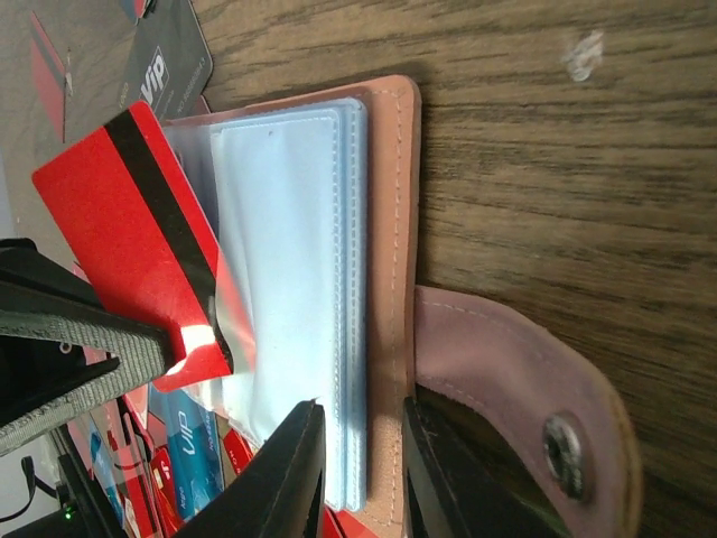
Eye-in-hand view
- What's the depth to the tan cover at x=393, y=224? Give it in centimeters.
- 8.9 centimeters
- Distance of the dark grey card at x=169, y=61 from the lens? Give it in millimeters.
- 160 millimeters
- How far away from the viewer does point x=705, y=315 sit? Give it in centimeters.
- 5.8 centimeters
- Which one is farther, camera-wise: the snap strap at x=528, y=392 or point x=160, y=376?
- point x=160, y=376
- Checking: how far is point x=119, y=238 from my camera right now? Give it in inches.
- 5.4 inches
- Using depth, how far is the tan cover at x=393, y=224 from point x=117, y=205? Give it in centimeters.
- 9.4 centimeters
